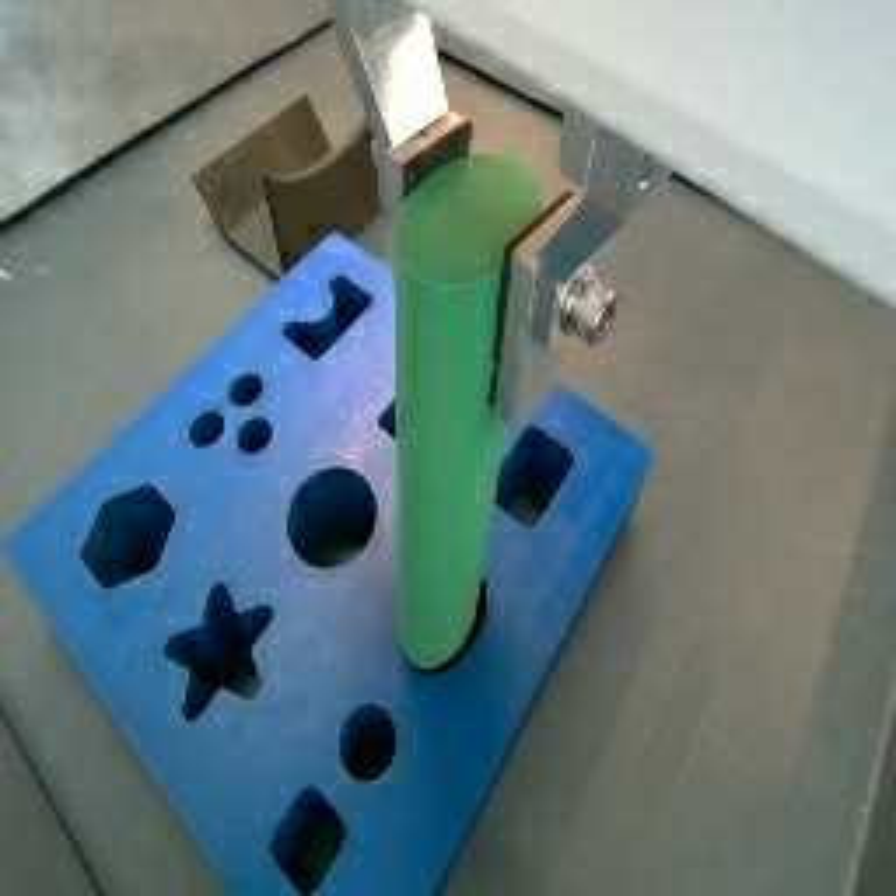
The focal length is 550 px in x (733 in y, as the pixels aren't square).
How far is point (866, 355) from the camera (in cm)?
37.6
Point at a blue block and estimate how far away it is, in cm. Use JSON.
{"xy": [222, 575], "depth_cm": 25.0}
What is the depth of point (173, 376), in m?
0.373
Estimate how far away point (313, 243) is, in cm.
40.9
